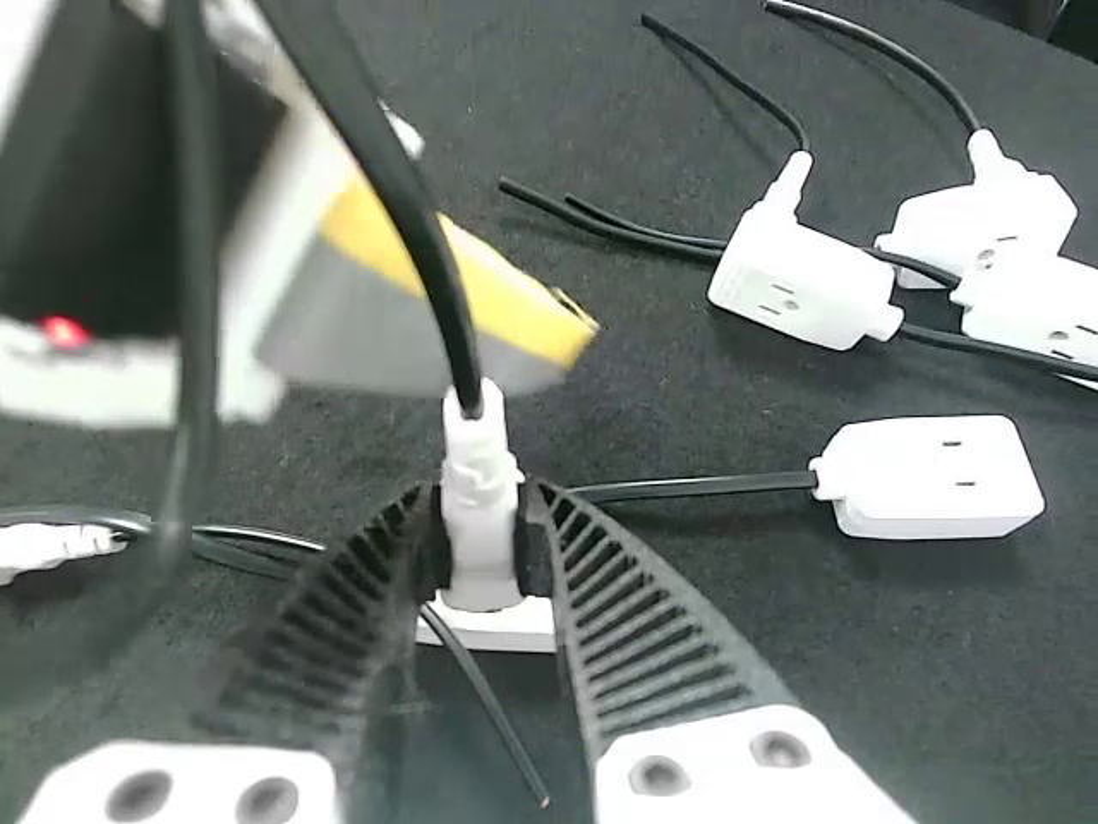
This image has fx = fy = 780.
| the outlet socket seen at (935, 474) real-world length | 0.054 m |
| front-most of the outlet socket seen at (935, 474), the white plug seen at (481, 538) | The white plug |
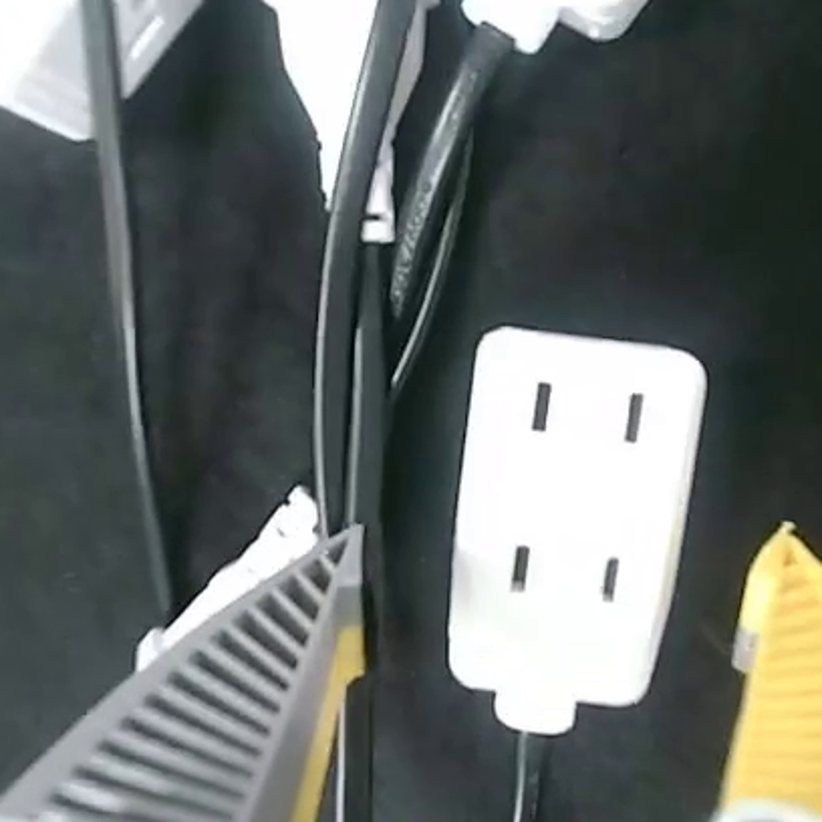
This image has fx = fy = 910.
| the white outlet block seen at (579, 528) real-world length | 0.056 m |
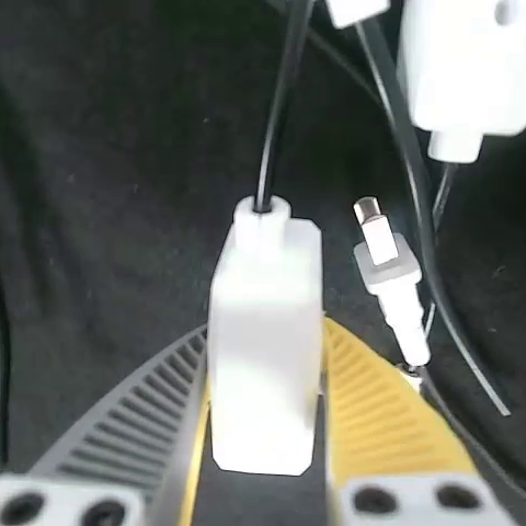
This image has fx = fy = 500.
| the white block seen at (263, 328) real-world length | 0.058 m |
